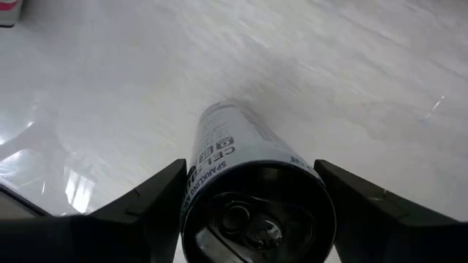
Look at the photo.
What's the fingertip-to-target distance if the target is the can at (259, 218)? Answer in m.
0.028 m
